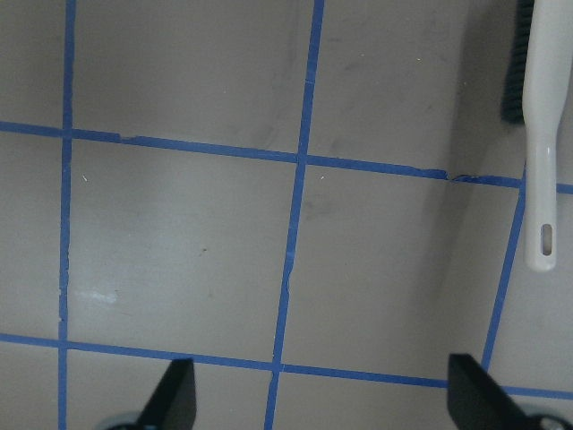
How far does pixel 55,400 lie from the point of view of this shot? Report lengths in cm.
roughly 48.7 centimetres
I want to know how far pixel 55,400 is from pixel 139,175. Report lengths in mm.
roughly 291 millimetres
